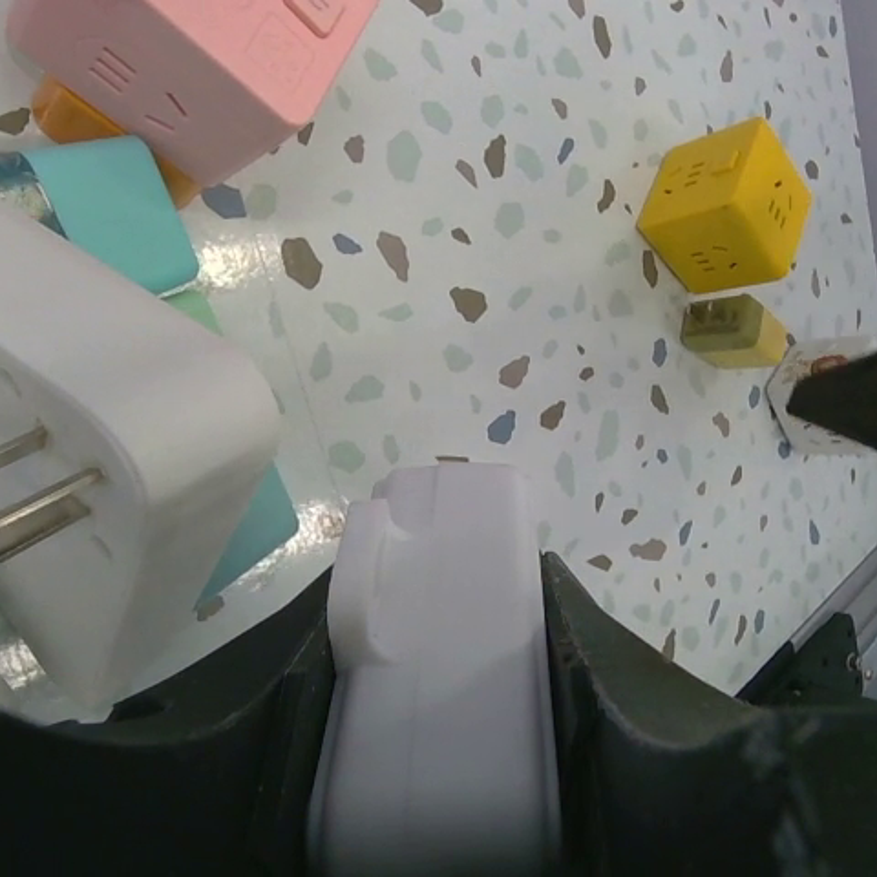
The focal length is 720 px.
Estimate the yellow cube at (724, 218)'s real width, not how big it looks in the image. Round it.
Approximately 3 inches.
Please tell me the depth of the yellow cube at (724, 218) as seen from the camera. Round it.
It's 14 inches away.
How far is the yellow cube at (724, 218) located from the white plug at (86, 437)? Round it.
That's roughly 12 inches.
